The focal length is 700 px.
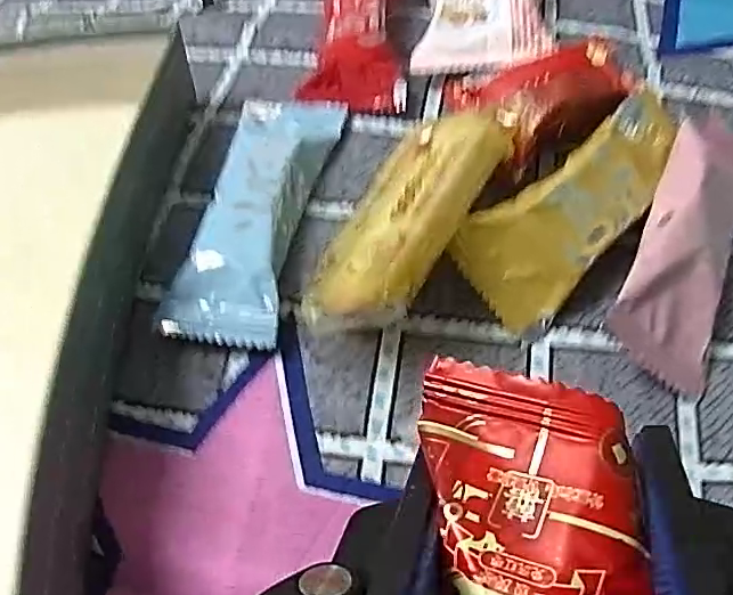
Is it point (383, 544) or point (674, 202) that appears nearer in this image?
point (383, 544)

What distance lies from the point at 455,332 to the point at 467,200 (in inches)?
1.48

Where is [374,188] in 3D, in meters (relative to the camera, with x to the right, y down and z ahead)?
(0.002, -0.032, 0.207)

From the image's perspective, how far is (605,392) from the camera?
18.4 centimetres

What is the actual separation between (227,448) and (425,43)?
161 millimetres

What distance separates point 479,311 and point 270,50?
148mm

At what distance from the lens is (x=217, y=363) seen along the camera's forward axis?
198 millimetres

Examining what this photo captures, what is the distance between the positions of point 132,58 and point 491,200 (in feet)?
0.480

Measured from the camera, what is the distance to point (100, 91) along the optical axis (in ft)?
0.838

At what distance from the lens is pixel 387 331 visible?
0.661 ft

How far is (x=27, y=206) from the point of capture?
232mm

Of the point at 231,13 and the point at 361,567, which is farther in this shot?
the point at 231,13

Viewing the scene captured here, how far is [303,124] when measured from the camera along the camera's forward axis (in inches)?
9.27

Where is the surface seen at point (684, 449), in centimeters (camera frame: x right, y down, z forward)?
(8.4, 4.2, 17.2)

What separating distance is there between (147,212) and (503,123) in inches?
4.58

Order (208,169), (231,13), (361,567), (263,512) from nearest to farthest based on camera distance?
(361,567) < (263,512) < (208,169) < (231,13)

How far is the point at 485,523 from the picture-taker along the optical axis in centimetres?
8.9

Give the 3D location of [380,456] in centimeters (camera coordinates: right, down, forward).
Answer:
(0.3, 4.1, 18.0)

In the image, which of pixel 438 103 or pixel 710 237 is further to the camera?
pixel 438 103

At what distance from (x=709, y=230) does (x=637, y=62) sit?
0.109m

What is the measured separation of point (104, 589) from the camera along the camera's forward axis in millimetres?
163

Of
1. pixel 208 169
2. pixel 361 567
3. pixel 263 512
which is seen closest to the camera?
pixel 361 567

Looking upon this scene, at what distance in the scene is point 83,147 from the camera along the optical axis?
0.811ft
